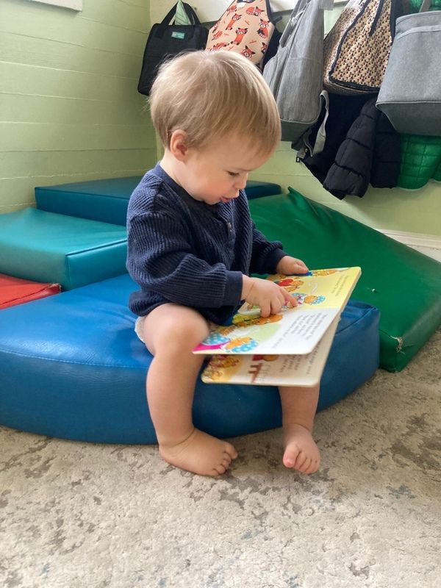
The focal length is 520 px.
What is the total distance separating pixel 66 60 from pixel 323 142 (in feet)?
3.62

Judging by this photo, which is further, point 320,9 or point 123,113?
point 123,113

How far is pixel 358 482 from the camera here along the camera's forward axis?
85cm

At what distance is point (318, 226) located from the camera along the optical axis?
1.74 m

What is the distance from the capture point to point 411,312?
1295mm

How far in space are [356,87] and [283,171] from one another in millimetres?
622

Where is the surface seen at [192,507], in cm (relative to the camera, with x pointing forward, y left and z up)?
(81, 4, -33)

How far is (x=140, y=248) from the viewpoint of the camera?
3.01 feet

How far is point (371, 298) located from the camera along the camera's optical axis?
4.35ft

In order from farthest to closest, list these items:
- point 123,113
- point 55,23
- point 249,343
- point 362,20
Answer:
1. point 123,113
2. point 55,23
3. point 362,20
4. point 249,343

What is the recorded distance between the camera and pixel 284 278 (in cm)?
113

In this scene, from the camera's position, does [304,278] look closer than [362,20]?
Yes

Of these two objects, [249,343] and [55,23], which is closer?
[249,343]

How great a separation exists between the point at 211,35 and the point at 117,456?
1656 millimetres

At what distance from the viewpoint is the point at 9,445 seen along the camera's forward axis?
0.96 metres

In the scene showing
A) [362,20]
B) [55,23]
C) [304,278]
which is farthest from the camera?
[55,23]

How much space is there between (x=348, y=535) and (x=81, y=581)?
371mm

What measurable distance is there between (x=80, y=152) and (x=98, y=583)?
6.11ft

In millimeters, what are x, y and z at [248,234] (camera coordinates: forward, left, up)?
(1088, -59, 123)

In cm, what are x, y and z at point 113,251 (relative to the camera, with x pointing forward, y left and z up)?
(144, 30, 12)

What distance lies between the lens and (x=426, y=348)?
1351 millimetres

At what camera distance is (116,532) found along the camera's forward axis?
76 centimetres

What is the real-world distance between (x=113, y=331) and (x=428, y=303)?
824mm
